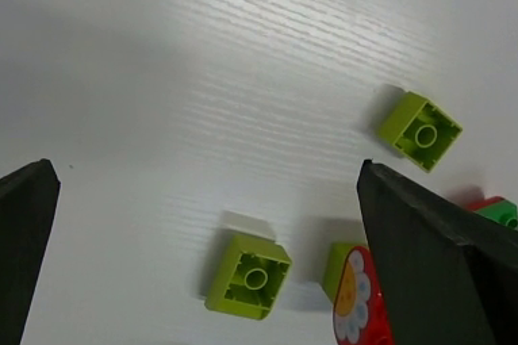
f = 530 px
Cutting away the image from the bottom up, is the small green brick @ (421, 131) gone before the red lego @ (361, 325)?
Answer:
No.
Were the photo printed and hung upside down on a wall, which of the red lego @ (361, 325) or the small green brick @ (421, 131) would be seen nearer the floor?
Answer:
The small green brick.
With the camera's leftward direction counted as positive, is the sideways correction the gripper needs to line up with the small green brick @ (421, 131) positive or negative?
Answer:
Negative.
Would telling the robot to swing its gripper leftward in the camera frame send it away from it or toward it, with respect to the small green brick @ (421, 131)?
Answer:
Away from it.
